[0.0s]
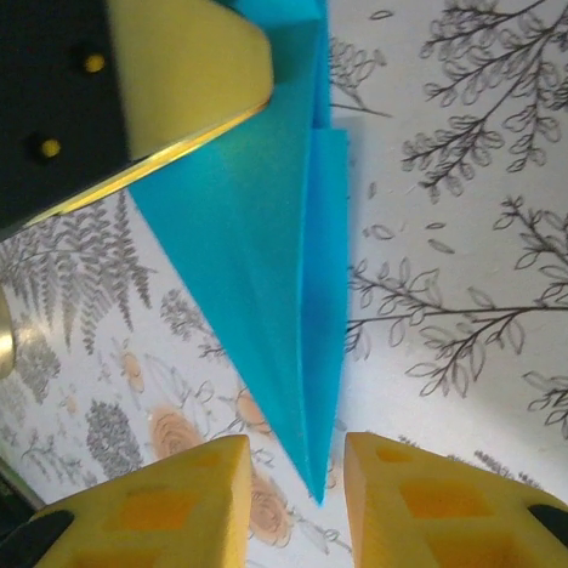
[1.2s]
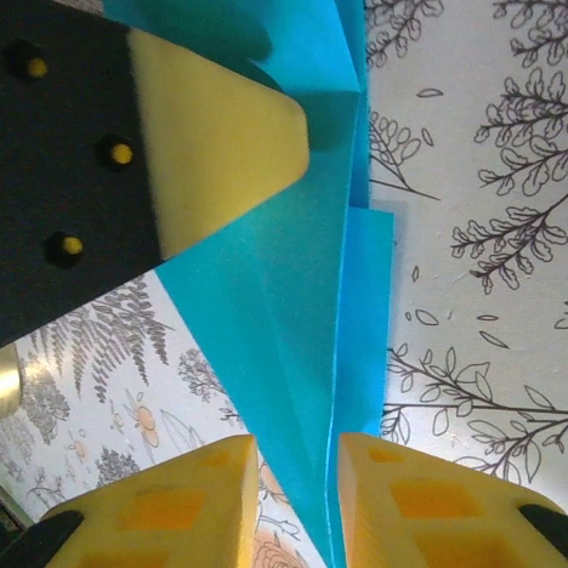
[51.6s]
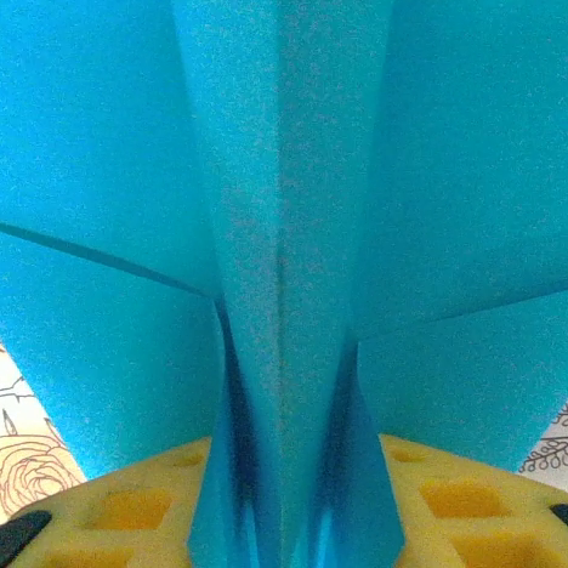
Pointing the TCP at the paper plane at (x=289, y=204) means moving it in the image up.
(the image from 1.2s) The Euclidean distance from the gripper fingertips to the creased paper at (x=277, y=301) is 0.04 metres.
